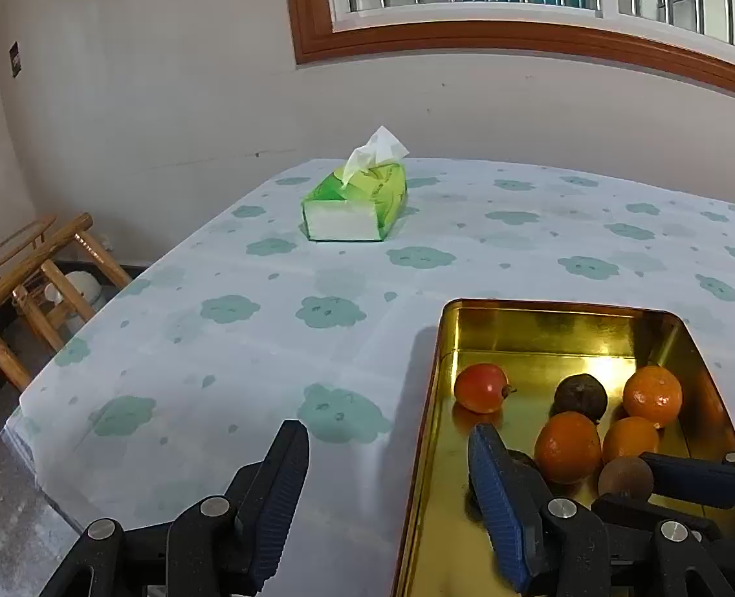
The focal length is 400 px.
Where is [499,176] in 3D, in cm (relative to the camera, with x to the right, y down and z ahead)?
(21.1, -20.0, 59.9)

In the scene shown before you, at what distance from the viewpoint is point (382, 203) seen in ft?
1.419

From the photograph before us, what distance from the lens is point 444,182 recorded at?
593mm

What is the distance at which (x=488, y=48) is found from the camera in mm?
704

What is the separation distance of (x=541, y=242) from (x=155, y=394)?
412 mm

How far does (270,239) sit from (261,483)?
0.436m

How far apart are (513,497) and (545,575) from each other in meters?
0.022

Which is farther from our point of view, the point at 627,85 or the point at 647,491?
the point at 627,85

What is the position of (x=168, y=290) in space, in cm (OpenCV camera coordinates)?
(-23.2, -1.2, 42.3)

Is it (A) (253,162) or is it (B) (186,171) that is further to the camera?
(B) (186,171)

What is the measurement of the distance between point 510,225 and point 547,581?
1.445ft

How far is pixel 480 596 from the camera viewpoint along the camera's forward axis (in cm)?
14.4

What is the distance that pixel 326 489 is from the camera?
0.208 m

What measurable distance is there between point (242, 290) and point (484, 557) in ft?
1.085

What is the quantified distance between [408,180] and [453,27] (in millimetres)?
432

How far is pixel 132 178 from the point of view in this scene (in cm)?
133.6

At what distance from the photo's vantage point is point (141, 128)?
3.861 ft

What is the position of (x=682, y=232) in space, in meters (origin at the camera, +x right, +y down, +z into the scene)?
(0.422, -0.099, 0.410)

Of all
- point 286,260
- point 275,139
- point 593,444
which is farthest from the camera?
point 275,139

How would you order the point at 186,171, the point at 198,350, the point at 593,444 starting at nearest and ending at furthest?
1. the point at 593,444
2. the point at 198,350
3. the point at 186,171

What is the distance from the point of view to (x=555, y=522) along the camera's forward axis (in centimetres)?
6.6

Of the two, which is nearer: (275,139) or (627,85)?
(627,85)

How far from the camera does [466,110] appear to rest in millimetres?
808
